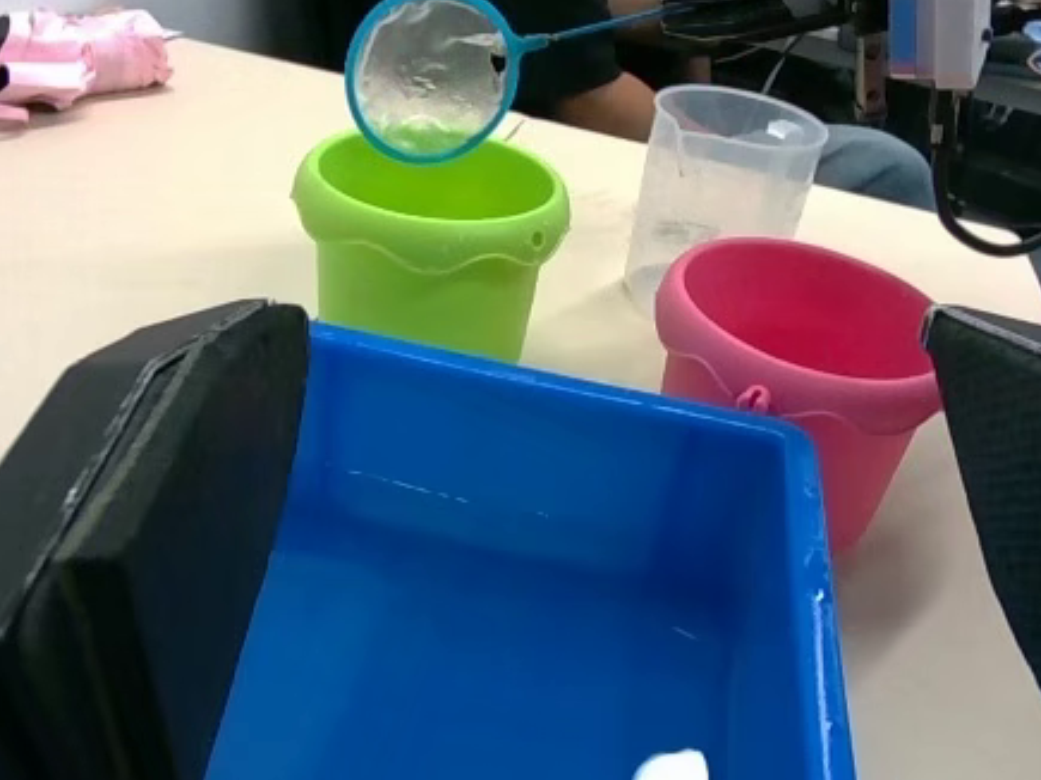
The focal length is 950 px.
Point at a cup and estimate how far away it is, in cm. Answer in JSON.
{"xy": [733, 156], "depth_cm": 42.5}
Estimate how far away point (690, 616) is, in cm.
30.4
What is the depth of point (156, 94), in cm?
68.8
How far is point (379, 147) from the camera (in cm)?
38.4
